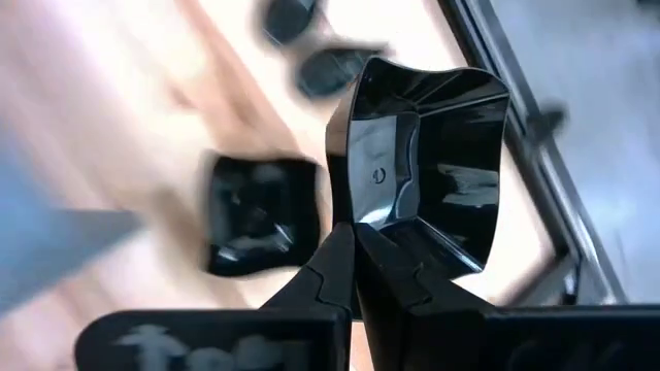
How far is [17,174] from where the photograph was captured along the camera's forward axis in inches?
8.75

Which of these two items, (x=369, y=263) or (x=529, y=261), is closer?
(x=369, y=263)

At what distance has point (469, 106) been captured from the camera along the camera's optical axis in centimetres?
15.4

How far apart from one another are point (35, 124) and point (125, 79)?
0.07 meters

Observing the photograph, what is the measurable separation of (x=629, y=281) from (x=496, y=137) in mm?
563

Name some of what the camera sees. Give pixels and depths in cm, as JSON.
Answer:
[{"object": "glossy black square mini plate", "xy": [428, 166], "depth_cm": 16.6}]

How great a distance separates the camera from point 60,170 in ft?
0.76

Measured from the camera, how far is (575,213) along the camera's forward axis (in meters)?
0.38

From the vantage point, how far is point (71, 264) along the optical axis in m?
0.23

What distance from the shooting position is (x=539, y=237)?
0.38m

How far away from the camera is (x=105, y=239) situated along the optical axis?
23.6 cm

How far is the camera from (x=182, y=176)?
0.26 m

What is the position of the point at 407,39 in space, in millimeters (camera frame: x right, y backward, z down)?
(80, -335, -144)

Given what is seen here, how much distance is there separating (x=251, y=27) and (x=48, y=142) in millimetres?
173

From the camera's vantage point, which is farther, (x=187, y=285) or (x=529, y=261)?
(x=529, y=261)

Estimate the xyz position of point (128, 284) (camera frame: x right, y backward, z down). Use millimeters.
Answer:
(-144, -241, 74)

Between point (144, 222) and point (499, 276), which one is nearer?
point (144, 222)

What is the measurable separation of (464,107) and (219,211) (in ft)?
0.64
